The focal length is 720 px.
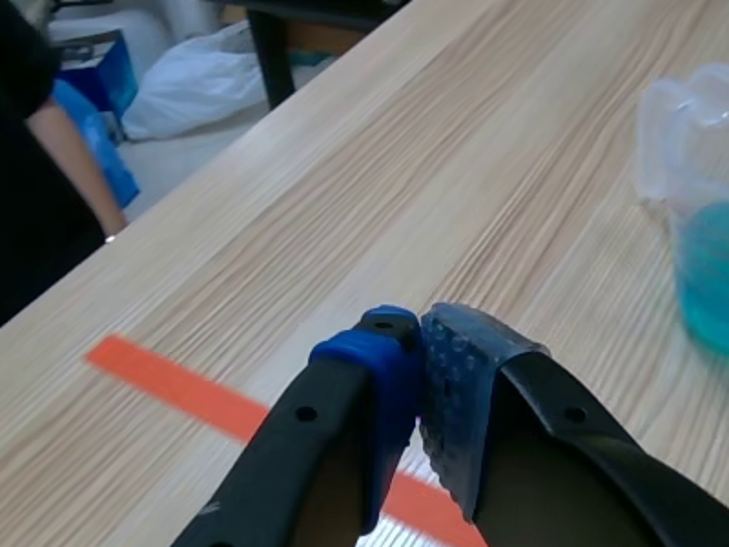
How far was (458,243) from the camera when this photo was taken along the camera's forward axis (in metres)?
0.380

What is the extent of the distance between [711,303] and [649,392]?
0.043m

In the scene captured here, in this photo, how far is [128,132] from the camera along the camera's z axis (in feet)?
7.031

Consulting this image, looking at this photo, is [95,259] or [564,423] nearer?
[564,423]

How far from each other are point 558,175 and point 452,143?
75 mm

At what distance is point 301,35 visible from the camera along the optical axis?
1407 mm

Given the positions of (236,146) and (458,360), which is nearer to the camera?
(458,360)

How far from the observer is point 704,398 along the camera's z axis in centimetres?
28.2

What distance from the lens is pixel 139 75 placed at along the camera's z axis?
2273 millimetres

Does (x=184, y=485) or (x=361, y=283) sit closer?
(x=184, y=485)

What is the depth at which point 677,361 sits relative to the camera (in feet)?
0.978

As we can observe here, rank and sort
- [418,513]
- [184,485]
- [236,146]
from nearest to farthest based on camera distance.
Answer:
[418,513] < [184,485] < [236,146]

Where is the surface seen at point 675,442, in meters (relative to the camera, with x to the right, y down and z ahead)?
(0.119, 0.065, 0.270)

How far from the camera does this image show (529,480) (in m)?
0.087

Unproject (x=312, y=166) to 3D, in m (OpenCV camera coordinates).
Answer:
(-0.033, -0.067, 0.459)

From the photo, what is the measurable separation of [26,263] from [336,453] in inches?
20.14

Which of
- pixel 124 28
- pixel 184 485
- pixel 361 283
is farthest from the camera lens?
pixel 124 28

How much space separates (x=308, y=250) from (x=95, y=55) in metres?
1.984

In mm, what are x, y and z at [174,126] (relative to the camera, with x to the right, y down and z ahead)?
(-554, -426, 2108)

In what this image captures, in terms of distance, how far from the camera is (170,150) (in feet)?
6.793

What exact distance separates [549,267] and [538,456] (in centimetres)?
28.0

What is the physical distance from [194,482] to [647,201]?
0.880 feet

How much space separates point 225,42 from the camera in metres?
2.101
